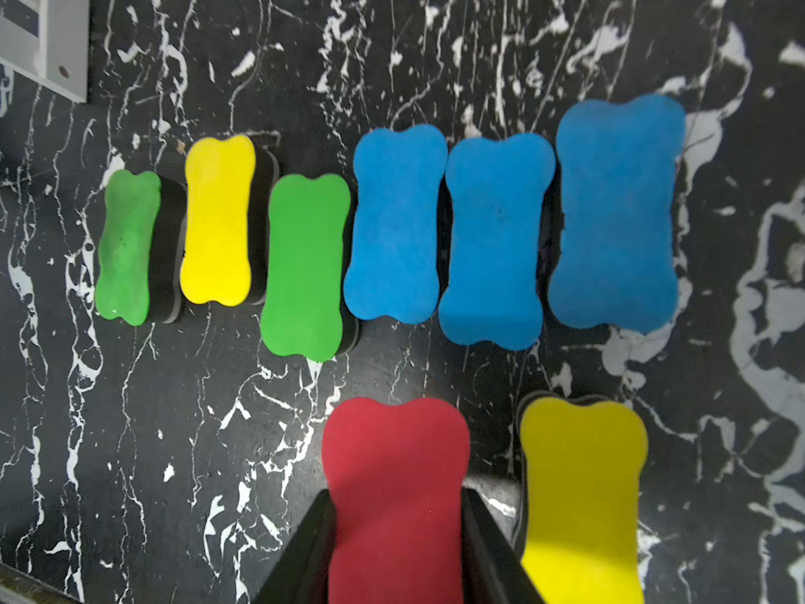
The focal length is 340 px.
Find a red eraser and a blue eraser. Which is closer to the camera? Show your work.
Red eraser: at (395, 451), depth ≈ 8.4 cm
Blue eraser: at (497, 175), depth ≈ 12.5 cm
Comparison: 8.4 < 12.5
Closer: red eraser
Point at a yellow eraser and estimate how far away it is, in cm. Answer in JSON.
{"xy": [215, 271], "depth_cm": 15.8}
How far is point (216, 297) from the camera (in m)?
0.158
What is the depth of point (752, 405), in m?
0.119
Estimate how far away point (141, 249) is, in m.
0.169
